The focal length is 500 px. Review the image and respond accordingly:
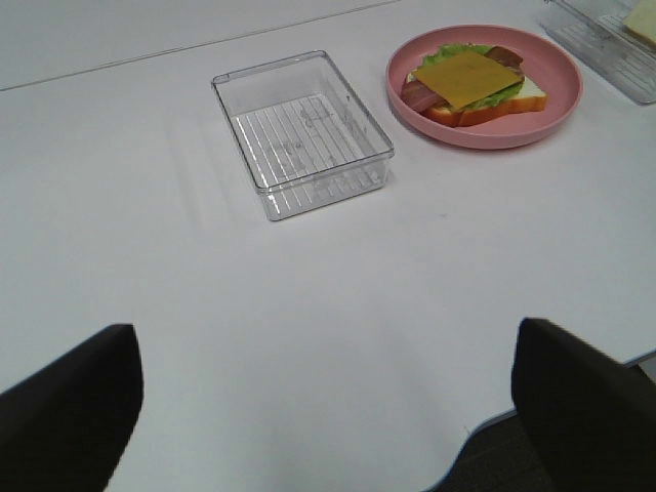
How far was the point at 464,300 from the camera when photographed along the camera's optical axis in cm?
41.0

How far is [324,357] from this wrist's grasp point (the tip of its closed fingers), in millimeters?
272

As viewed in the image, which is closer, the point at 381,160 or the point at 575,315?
the point at 575,315

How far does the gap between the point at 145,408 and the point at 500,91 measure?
17.80 inches

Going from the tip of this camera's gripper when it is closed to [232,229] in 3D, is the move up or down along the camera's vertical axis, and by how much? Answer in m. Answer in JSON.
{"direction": "up", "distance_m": 0.027}

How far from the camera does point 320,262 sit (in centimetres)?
44.2

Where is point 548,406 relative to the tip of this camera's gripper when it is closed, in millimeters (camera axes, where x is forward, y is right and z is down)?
(-16, 46, 6)

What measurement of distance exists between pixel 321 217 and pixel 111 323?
0.200 metres

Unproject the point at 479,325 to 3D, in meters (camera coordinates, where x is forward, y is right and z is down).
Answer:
(0.395, 0.119, 0.079)

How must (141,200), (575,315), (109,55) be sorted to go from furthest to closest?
(109,55) > (141,200) > (575,315)

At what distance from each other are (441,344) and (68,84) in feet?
1.800

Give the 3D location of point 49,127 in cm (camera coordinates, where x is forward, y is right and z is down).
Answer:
(58.1, -31.5, -10.9)

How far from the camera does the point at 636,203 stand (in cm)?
47.1

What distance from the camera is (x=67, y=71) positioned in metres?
0.656

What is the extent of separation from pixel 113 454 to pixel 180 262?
353 millimetres

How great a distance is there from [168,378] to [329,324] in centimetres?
12.7

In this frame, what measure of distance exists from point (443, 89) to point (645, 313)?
0.286 m

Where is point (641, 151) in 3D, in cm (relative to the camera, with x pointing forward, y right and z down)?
(51.5, 31.8, -7.3)

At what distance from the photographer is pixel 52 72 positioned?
655mm

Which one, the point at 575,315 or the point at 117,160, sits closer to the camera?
the point at 575,315

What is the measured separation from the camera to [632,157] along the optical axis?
51.0 centimetres

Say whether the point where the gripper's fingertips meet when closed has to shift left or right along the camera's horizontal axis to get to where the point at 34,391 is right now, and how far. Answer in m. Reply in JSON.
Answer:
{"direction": "left", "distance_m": 0.049}

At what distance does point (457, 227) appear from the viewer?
1.511 feet

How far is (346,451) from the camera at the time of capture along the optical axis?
0.339 m

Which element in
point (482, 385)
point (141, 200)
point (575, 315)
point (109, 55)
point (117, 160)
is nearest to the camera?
point (482, 385)

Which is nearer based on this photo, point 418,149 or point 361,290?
point 361,290

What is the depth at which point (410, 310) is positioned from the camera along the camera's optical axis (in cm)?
40.7
